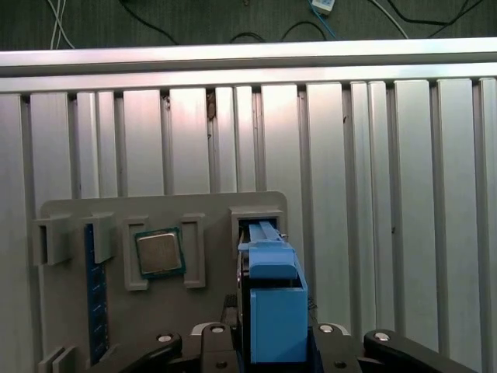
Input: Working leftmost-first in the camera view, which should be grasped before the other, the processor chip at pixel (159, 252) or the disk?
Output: the processor chip
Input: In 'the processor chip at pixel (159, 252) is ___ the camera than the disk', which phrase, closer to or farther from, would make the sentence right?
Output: farther from
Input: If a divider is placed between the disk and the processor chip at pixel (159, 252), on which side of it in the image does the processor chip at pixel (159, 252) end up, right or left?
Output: left
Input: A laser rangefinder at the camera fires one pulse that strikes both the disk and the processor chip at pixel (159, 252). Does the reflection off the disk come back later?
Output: no
